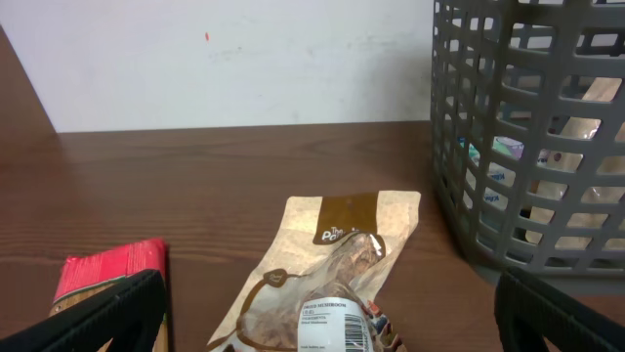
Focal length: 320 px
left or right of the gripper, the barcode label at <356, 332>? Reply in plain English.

Relative to the end effector, the barcode label at <356, 332> falls on the right.

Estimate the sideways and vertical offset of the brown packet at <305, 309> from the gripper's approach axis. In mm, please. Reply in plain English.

The in-plane displacement from the gripper axis to the brown packet at <305, 309> amounts to 6 mm to the left and 109 mm down.

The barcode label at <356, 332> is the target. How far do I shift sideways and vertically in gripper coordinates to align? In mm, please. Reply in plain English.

The in-plane displacement from the gripper axis to the barcode label at <356, 332> amounts to 28 mm to the right and 108 mm down.

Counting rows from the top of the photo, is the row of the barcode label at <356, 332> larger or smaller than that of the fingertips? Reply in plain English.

The row number is larger for the barcode label at <356, 332>.

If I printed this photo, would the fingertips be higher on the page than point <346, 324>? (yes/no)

Yes.

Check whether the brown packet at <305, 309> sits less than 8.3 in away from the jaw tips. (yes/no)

Yes.

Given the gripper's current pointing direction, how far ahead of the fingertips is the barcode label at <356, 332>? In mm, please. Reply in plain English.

Projected onto the approach axis, the distance from the fingertips to the barcode label at <356, 332> comes to 68 mm.

